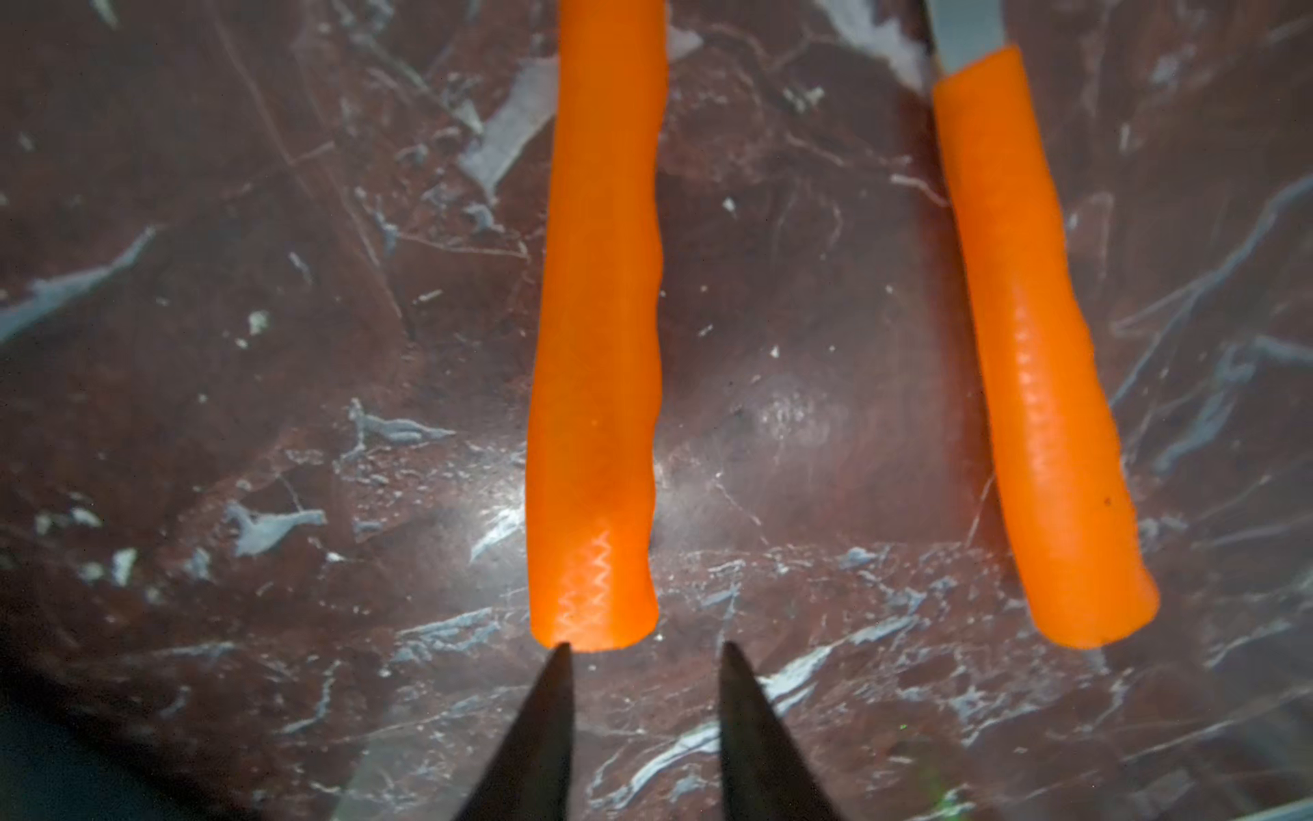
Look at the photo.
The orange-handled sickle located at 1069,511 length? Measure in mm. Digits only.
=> 141
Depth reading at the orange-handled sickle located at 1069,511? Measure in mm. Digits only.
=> 111
